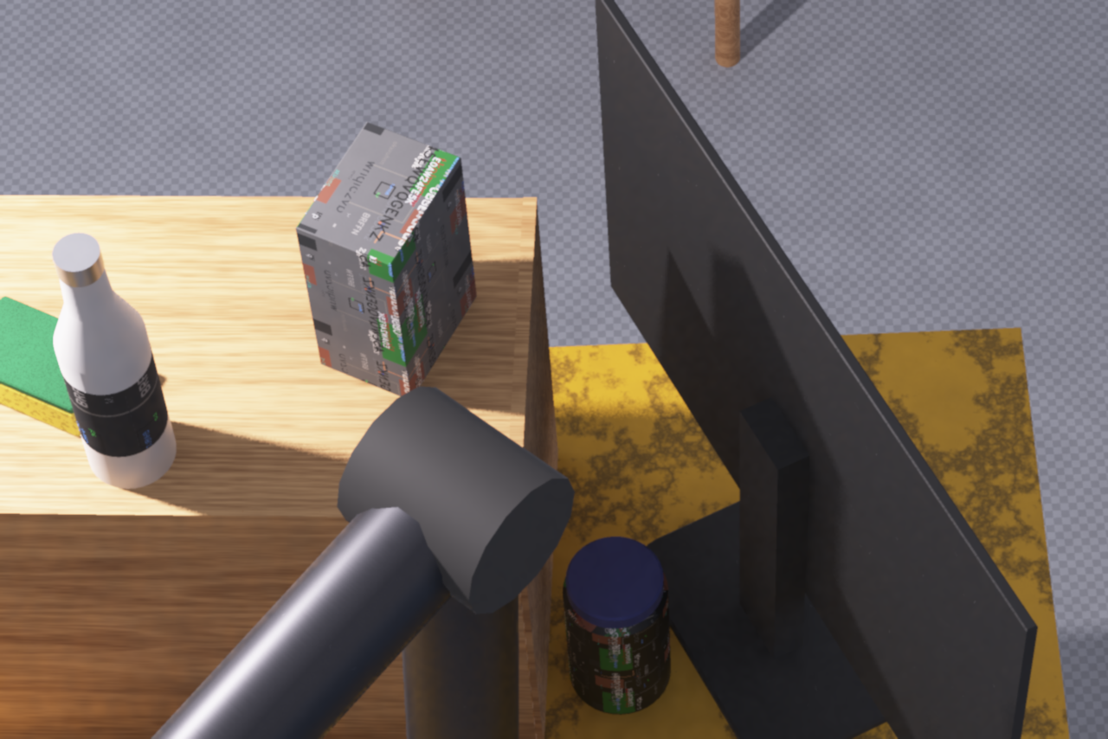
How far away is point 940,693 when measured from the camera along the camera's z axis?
7.351 ft

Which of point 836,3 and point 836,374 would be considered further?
point 836,3

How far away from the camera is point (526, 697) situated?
2.416 m

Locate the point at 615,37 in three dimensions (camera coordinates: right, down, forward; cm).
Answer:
(4.3, -23.2, 231.9)

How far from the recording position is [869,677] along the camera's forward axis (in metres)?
2.388

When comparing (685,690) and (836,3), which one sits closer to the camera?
(685,690)

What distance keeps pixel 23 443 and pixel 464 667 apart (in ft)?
1.241

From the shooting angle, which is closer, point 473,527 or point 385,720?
point 473,527

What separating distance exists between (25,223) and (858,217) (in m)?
1.425

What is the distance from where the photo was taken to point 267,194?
3.655 meters

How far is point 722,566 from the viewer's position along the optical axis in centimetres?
255.9

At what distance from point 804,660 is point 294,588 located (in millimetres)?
647

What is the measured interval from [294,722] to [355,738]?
54.8cm

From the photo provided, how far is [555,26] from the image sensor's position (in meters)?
3.769

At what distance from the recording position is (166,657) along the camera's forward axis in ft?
7.834

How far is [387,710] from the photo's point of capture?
2.442 metres

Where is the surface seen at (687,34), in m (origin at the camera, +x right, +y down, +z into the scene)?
(0.151, -0.380, 3.754)
